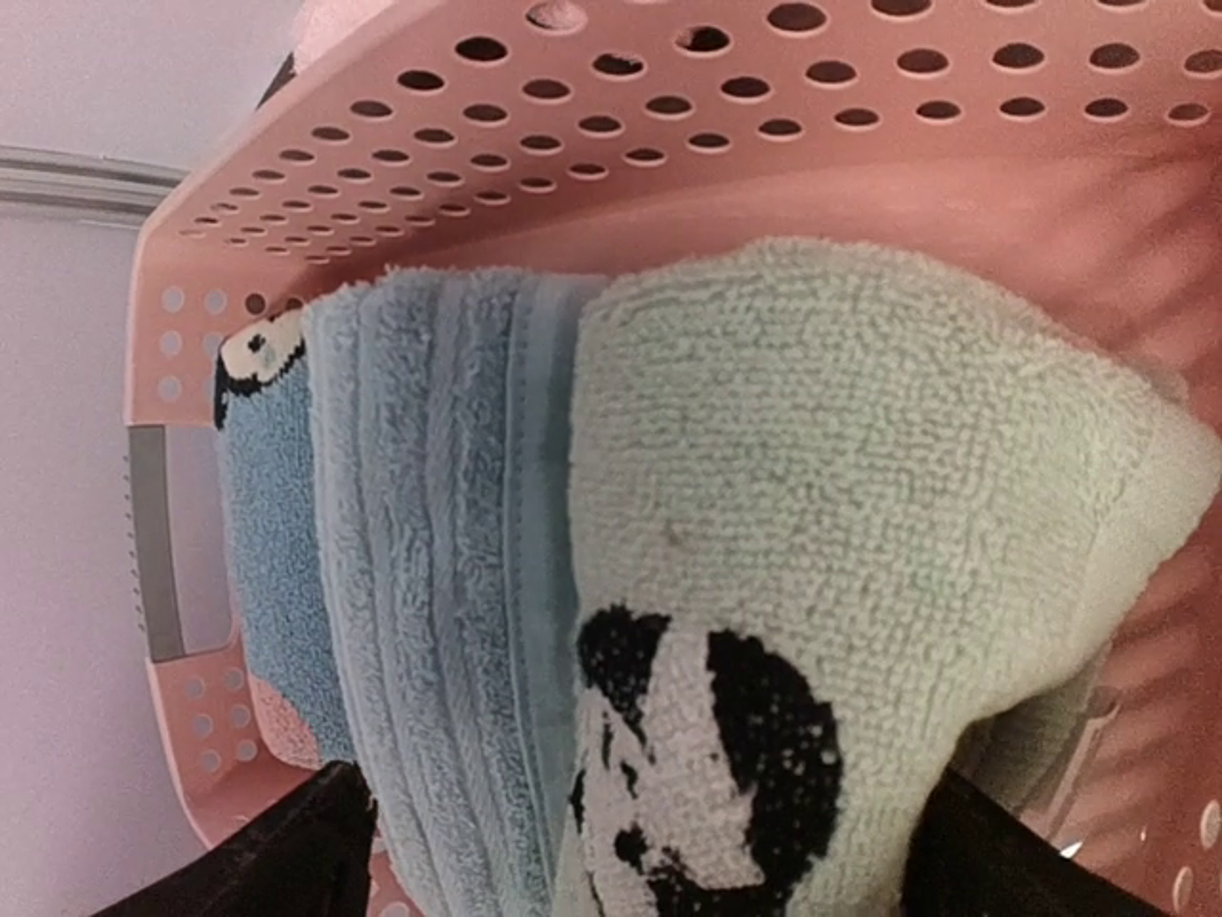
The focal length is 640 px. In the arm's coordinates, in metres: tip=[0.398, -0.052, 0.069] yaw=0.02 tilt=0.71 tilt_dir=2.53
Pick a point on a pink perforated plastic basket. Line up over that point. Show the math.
Pink perforated plastic basket: at (1028, 142)
Where the gripper would land: (633, 810)
Error right in the picture ≈ 0.058 m
Error up in the picture ≈ 0.115 m
Picture right, in the arm's axes = (cos(yaw), sin(yaw)) = (cos(0.02), sin(0.02)) = (1.000, 0.020)
Picture up, in the arm's axes = (-sin(yaw), cos(yaw)) = (-0.020, 1.000)
Move = error right × picture right + error up × picture up = 0.058 × (1.000, 0.020) + 0.115 × (-0.020, 1.000) = (0.056, 0.116) m
New position = tip + move = (0.398, -0.052) + (0.056, 0.116) = (0.454, 0.064) m
Length of the move = √(0.056² + 0.116²) = 0.129 m
Lined up before moving (within 0.02 m)? 0.129 ≥ 0.02, so no
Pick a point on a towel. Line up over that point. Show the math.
Towel: at (264, 449)
Where the gripper would land: (633, 810)
Error right in the picture ≈ -0.111 m
Error up in the picture ≈ 0.058 m
Picture right, in the arm's axes = (cos(yaw), sin(yaw)) = (cos(0.02), sin(0.02)) = (1.000, 0.020)
Picture up, in the arm's axes = (-sin(yaw), cos(yaw)) = (-0.020, 1.000)
Move = error right × picture right + error up × picture up = -0.111 × (1.000, 0.020) + 0.058 × (-0.020, 1.000) = (-0.112, 0.056) m
New position = tip + move = (0.398, -0.052) + (-0.112, 0.056) = (0.286, 0.004) m
Length of the move = √((-0.112)² + 0.056²) = 0.125 m
Lined up before moving (within 0.02 m)? 0.125 ≥ 0.02, so no
